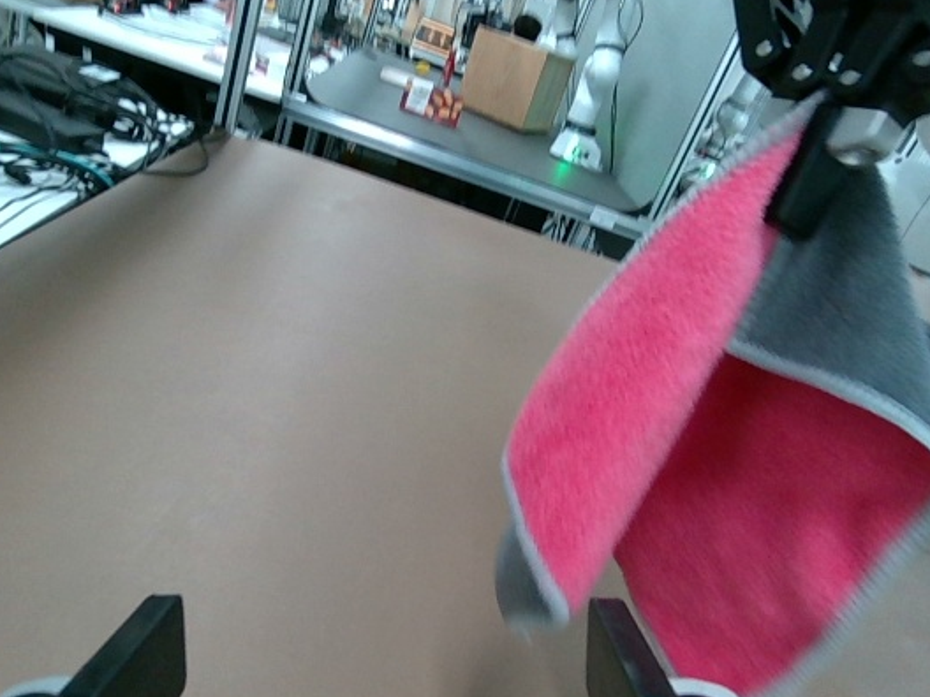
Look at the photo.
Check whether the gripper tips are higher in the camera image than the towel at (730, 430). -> No.
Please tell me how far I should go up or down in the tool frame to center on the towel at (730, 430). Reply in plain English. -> Viewed through the wrist-mounted camera, the towel is displaced vertically from the gripper's boresight by 17 mm up.
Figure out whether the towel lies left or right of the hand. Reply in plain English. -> To grasp the towel, the jaws have to slide right.
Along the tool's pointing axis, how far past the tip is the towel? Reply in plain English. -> Along the gripper's pointing direction, the towel lies ahead of the fingertips by 137 mm.
